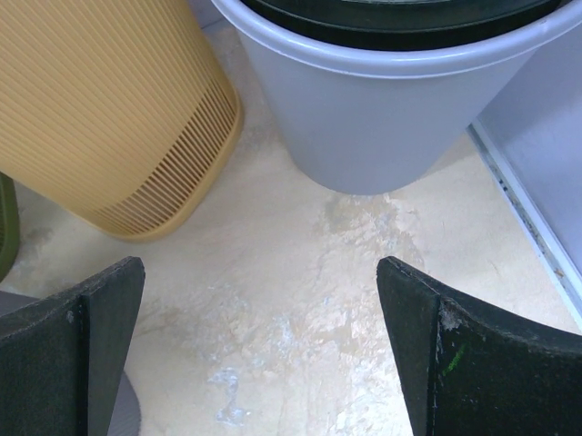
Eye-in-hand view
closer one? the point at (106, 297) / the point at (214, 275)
point at (106, 297)
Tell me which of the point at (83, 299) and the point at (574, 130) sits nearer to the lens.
point at (83, 299)
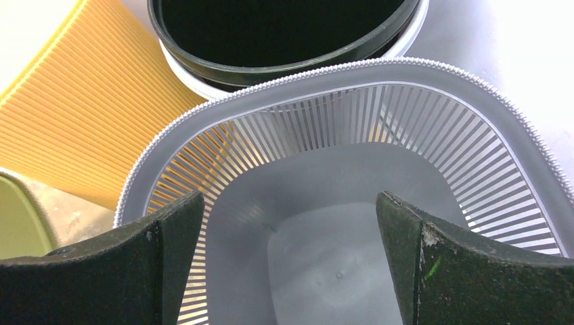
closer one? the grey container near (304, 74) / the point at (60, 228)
grey container near (304, 74)
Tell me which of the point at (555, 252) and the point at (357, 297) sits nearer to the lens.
point at (555, 252)
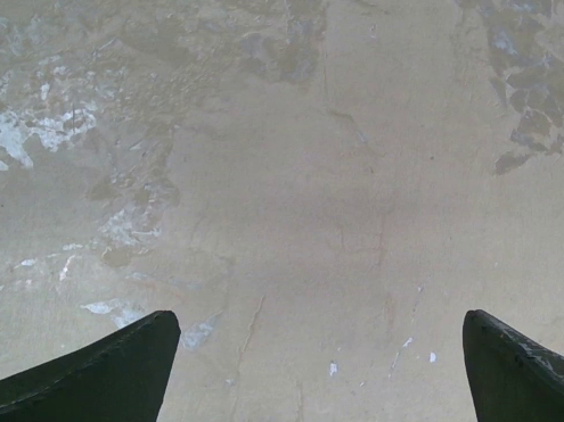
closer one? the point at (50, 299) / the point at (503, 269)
point at (50, 299)
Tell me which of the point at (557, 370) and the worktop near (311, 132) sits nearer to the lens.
point at (557, 370)
